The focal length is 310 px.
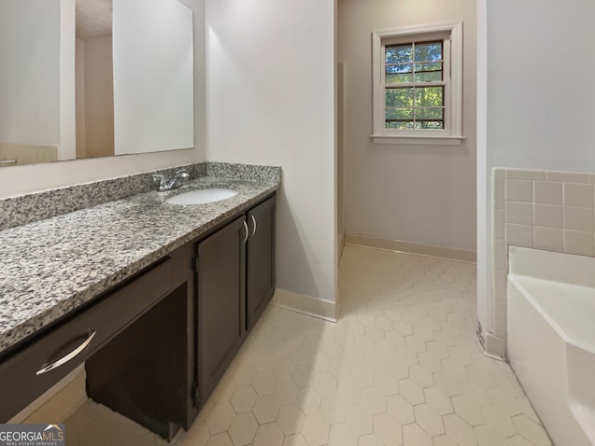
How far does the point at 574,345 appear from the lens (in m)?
1.03

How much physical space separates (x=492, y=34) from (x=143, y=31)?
176 centimetres

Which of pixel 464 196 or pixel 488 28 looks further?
pixel 464 196

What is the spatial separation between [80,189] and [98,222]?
28 cm

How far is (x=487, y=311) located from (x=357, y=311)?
2.52 ft

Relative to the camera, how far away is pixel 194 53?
6.49 ft

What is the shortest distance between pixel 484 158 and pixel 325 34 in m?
1.11

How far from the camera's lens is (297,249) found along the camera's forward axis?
2037 mm

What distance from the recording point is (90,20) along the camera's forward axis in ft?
4.30

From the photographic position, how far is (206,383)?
49.4 inches

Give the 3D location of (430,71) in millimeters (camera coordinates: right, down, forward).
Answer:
(1220, -1395, 2828)

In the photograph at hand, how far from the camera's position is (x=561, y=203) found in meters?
1.46

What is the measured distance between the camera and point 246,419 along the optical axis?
4.23ft

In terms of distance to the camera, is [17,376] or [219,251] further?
[219,251]

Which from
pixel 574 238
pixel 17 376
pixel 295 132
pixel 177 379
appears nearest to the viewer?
pixel 17 376

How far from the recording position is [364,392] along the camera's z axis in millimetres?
1424

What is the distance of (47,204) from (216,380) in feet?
3.17

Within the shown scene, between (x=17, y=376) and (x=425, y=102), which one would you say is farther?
(x=425, y=102)

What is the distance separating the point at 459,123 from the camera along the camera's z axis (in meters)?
2.74

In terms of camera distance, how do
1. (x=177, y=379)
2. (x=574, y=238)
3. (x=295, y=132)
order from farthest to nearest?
1. (x=295, y=132)
2. (x=574, y=238)
3. (x=177, y=379)

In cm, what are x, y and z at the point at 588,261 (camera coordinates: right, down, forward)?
(135, 18, 143)

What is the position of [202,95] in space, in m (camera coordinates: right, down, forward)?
(-0.65, -0.87, 2.09)

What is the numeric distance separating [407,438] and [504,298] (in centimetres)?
86
